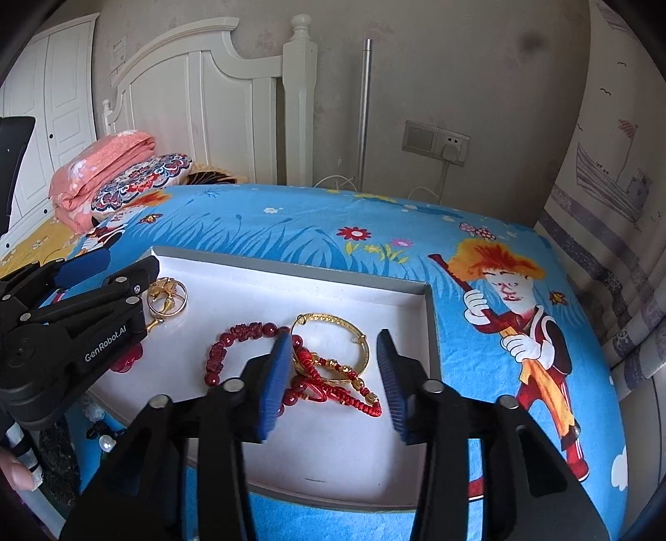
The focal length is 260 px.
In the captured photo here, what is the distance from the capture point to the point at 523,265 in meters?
0.287

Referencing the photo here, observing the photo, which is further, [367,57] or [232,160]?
[232,160]

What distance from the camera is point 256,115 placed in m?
0.653

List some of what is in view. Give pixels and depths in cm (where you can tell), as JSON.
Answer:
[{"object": "red bead bracelet", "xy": [233, 345]}, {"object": "red cord bracelet", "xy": [333, 385]}, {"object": "pearl pendant", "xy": [105, 440]}, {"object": "bed", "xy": [291, 224], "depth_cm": 32.3}]

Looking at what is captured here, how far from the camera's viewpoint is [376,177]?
0.695m

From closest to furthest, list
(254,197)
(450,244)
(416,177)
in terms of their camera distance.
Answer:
(450,244) < (254,197) < (416,177)

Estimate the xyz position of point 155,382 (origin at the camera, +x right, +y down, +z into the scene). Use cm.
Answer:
(-14.0, 8.3, 15.0)

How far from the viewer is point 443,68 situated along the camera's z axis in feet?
1.426

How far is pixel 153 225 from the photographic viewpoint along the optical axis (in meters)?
0.318

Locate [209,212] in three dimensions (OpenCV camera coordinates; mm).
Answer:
(-187, -93, 341)

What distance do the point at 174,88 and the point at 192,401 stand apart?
1.139 meters

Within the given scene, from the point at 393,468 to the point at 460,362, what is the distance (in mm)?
101

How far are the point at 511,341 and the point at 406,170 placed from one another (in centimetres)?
57.5

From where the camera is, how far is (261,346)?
0.185 metres

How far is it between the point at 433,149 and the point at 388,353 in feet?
2.124

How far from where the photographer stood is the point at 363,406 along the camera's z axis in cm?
14.4

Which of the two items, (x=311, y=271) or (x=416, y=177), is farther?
(x=416, y=177)

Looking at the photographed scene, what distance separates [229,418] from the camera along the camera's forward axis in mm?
62
